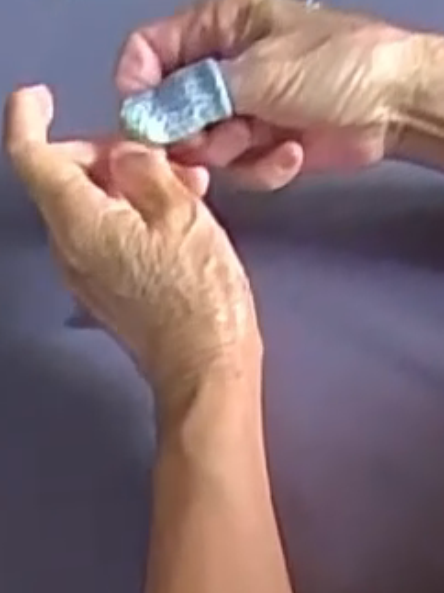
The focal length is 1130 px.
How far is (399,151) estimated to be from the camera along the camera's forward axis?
0.492 metres

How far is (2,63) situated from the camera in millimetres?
725

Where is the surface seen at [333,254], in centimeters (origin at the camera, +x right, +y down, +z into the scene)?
(5.3, -1.9, 54.2)

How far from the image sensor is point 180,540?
15.04 inches

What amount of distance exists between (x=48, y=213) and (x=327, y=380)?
0.134m

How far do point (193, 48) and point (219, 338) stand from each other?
139 mm

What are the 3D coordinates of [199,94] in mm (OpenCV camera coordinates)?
(-9, -78, 459)

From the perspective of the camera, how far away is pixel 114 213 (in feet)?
1.407

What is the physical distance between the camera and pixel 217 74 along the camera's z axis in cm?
45.7

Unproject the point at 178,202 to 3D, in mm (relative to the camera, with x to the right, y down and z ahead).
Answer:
(-16, -34, 429)

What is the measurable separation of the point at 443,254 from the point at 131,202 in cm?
16.3

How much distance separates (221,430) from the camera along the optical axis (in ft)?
1.316

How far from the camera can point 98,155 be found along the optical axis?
1.536 feet

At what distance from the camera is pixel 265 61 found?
45.6cm

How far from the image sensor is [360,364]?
48.0 centimetres
